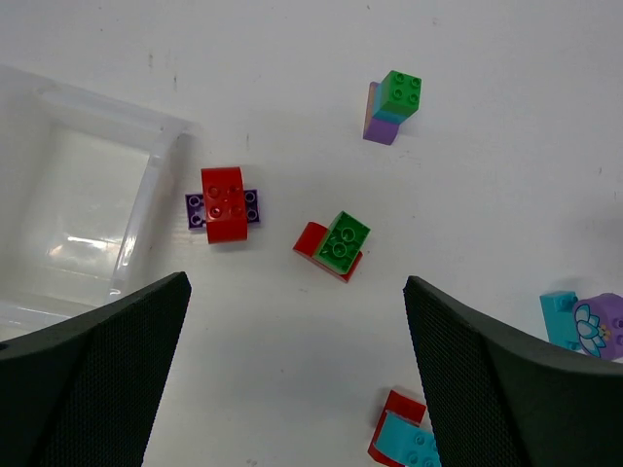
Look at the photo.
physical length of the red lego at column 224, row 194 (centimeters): 5.9
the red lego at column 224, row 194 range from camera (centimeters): 30.3
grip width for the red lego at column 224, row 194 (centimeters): 3.2
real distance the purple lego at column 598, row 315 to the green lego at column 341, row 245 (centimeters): 26.4
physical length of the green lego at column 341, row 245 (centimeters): 5.1
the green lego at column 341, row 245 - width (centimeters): 3.4
